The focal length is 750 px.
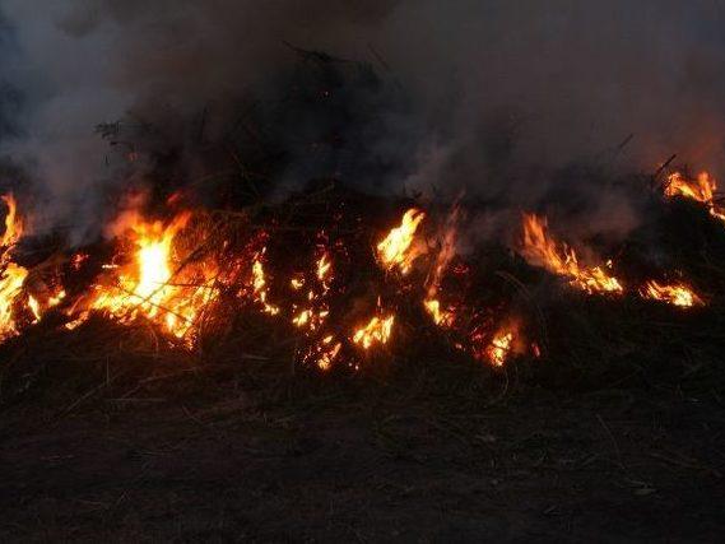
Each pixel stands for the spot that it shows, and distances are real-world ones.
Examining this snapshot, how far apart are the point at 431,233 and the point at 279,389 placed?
5.94 feet

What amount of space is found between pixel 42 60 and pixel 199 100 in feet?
5.39

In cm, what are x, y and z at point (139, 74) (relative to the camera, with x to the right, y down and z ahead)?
(-197, -175, 657)

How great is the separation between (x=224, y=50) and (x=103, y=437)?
372 cm

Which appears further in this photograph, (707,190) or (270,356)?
(707,190)

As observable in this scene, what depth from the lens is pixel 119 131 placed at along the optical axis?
6457mm

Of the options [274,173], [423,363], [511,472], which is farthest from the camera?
[274,173]

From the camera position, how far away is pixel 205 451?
4223 mm

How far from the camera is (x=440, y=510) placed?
11.7 feet

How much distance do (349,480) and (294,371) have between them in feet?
4.42

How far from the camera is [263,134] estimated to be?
659 centimetres

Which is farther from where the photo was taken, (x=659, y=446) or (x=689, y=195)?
(x=689, y=195)

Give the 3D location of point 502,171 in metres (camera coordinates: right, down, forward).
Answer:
(1.18, -0.85, 6.35)

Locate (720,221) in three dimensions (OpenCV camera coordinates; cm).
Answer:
(320, -46, 676)

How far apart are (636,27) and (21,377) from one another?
655 centimetres

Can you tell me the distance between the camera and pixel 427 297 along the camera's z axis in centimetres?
558

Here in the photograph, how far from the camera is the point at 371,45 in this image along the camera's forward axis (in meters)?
7.11

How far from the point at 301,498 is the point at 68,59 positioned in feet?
16.0

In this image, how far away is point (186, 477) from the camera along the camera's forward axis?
392 cm

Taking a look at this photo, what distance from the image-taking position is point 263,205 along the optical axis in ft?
19.8

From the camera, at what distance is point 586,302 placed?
18.2ft

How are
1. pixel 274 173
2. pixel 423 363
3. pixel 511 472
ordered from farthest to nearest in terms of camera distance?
pixel 274 173 → pixel 423 363 → pixel 511 472

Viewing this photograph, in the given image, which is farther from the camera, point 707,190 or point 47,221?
point 707,190
